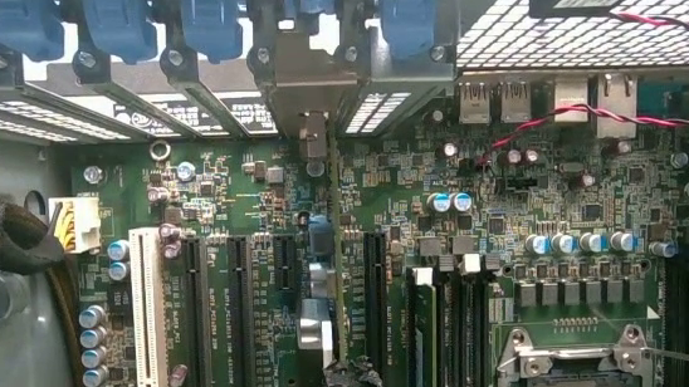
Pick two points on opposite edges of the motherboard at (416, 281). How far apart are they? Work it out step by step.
Actual span ≈ 27.4 cm
Edge pixels: (79, 270), (663, 290)
Span in pixels = √((663 - 79)² + (290 - 270)²) = 584 px
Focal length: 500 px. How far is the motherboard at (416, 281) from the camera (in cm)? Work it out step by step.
Depth = focal length · actual span / span in pixels = 500 · 27.4 / 584 = 23.5 cm
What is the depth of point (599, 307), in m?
0.233
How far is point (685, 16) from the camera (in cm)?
12.6
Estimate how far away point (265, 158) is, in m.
0.224
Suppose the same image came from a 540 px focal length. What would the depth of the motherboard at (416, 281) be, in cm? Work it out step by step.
Depth = focal length · actual span / span in pixels = 540 · 27.4 / 584 = 25.3 cm
